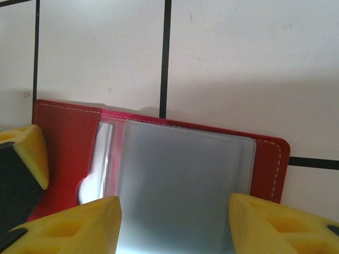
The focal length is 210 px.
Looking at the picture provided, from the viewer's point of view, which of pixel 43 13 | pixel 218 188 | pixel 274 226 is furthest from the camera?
pixel 43 13

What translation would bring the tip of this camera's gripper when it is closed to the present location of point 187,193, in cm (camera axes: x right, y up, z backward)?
(0.6, 0.5, -0.2)

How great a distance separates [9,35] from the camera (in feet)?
0.520

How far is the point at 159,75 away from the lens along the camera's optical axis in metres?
0.115

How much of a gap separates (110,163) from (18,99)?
96mm

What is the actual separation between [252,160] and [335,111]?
40 mm

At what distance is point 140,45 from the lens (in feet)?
0.392

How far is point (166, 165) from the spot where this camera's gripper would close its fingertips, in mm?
18

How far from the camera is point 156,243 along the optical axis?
10.0cm

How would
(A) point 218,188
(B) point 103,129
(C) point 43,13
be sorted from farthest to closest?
1. (C) point 43,13
2. (B) point 103,129
3. (A) point 218,188

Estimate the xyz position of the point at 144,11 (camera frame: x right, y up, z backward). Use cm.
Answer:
(-1.4, 6.7, -11.9)

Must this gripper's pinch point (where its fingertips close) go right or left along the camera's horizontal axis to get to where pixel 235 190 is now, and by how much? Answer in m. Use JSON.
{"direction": "right", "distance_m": 0.027}

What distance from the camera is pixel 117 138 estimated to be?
12.0 centimetres

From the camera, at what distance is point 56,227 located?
70 mm

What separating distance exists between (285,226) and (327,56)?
0.236ft

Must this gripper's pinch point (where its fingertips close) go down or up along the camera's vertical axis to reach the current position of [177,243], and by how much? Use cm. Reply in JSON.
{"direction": "down", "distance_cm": 1.9}

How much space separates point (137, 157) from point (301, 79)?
8.3cm

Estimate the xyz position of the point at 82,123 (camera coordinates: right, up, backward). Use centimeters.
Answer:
(-5.3, 0.4, -12.7)

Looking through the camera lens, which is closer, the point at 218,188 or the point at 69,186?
the point at 218,188

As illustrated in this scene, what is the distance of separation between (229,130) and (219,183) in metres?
0.027

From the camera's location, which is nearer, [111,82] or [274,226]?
[274,226]

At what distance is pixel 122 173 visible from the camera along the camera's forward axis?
0.345ft

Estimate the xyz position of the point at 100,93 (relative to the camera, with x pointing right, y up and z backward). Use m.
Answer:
(-0.043, 0.022, -0.129)

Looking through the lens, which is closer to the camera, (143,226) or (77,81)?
(143,226)

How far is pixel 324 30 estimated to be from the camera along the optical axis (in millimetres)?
89

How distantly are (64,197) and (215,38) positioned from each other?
0.427 feet

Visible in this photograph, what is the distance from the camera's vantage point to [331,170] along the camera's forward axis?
0.088m
